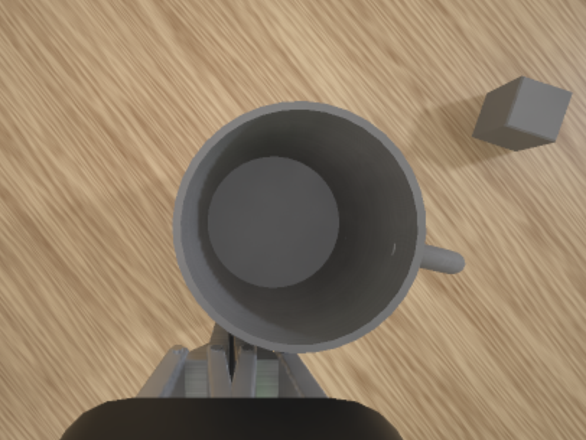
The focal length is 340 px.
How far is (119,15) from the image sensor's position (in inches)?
8.13

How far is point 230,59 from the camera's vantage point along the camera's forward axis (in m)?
0.219

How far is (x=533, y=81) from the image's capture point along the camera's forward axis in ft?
0.717

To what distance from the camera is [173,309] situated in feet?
0.705

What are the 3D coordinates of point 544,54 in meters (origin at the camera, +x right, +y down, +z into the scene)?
(0.153, -0.106, 0.253)

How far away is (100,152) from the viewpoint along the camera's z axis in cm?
20.5

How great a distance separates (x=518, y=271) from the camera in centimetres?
25.2

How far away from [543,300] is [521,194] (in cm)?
7.0

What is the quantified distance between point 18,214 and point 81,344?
9.6cm

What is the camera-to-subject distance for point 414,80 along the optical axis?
23.9 cm

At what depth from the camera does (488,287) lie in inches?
9.78

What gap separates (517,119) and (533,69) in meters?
0.059

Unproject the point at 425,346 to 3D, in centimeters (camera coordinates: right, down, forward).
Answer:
(7.9, 8.2, 24.2)
